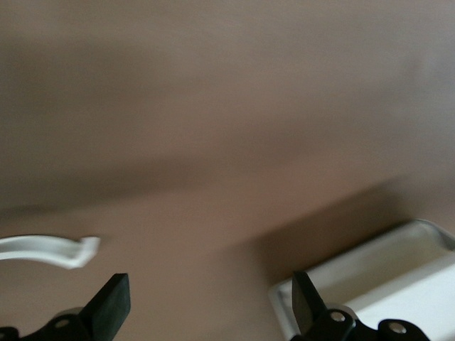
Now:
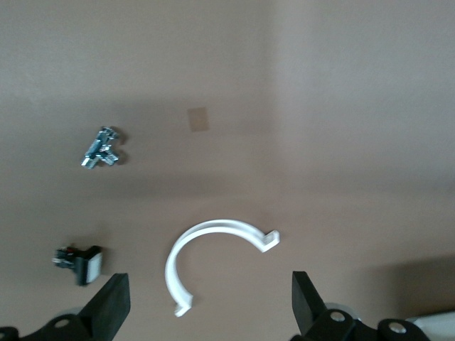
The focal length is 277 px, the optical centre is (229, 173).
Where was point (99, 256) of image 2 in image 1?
out of view
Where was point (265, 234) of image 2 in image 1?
[77, 242]
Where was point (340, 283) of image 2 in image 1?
[198, 270]
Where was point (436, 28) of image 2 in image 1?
out of view
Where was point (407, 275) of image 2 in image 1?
[270, 243]
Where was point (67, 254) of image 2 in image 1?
out of view
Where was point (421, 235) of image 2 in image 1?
[276, 198]
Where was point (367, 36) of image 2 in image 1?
out of view
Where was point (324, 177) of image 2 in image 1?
[135, 153]
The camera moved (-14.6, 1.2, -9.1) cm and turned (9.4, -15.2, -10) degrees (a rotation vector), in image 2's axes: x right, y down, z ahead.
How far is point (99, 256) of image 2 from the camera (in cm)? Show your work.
Same point in image 1: out of view, so can't triangulate
Estimated depth ≈ 40.7 cm
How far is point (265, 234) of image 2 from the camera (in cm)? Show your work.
Same point in image 1: (77, 242)
Lens distortion: small
Without the rotation = (77, 242) rotated by (-9.4, 15.2, 10) degrees = (145, 262)
Disparity in x = 145 - 265 = -120 px
Pixels from centre = 145 - 229 = -84 px
Depth = (focal length * move right - pixels from centre * move ahead) / disparity = (277 * (-14.6) - (-84) * (-9.1)) / (-120) = (-4044.2 - 764.4) / (-120) = -4808.6 / (-120) = 40.1 cm
